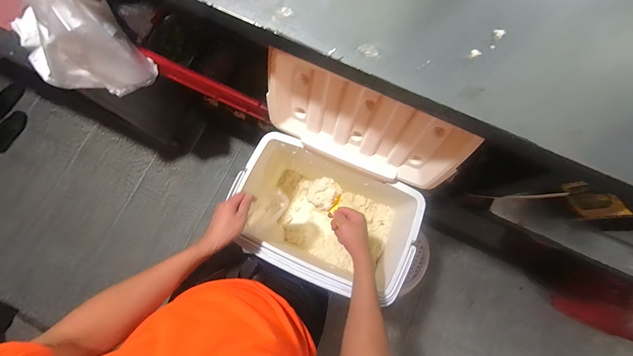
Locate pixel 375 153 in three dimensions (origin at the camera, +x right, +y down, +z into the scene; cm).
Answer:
(14.0, -5.9, 65.2)

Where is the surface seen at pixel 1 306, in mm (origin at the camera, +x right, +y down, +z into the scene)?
(-1854, 754, 1609)

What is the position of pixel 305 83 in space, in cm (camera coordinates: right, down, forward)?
(-2.4, -19.4, 56.2)

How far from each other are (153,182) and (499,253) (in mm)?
2014

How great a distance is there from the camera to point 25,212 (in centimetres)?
174.6

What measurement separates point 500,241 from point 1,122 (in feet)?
10.799

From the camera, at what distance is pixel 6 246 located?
169.2cm

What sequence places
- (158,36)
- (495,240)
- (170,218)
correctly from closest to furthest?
(158,36) → (495,240) → (170,218)

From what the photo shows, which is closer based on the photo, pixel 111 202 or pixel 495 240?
pixel 495 240

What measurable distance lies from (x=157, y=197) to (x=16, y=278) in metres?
0.958

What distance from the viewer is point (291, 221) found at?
1.020m

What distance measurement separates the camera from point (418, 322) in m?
1.548

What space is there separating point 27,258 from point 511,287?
280.5 cm

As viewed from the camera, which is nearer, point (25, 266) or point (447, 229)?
point (447, 229)

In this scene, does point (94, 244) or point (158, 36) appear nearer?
point (158, 36)

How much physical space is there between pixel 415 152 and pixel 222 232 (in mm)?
444

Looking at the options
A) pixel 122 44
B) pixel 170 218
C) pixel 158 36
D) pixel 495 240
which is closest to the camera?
pixel 122 44

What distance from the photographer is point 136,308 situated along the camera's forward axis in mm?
444

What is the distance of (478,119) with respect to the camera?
0.392 metres

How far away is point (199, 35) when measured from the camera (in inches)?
36.58

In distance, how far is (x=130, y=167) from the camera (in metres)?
1.680

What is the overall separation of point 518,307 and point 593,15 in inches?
62.46

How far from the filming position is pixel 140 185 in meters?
1.656
